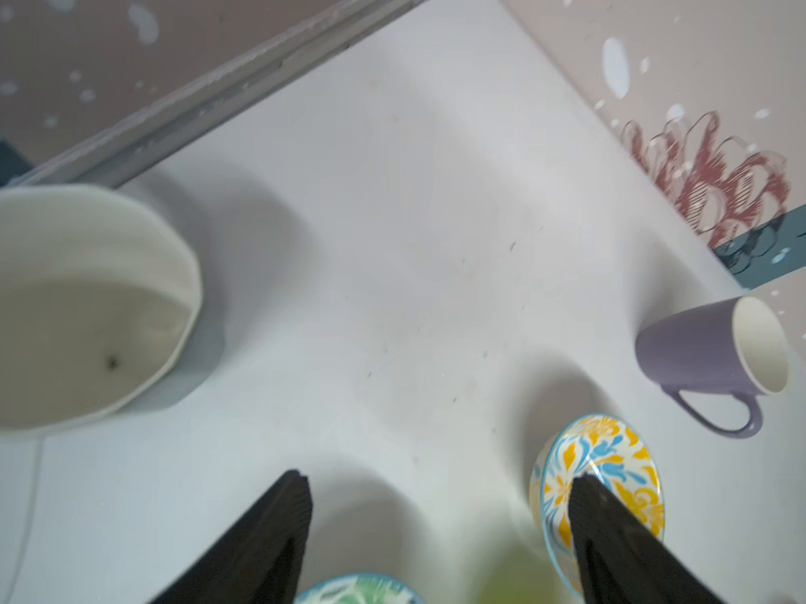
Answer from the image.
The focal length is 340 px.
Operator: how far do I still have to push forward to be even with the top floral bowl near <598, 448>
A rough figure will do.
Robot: 147 millimeters
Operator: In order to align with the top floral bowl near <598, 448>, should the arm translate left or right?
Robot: right
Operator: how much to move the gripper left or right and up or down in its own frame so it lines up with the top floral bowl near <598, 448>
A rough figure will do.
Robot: right by 136 millimeters / down by 158 millimeters
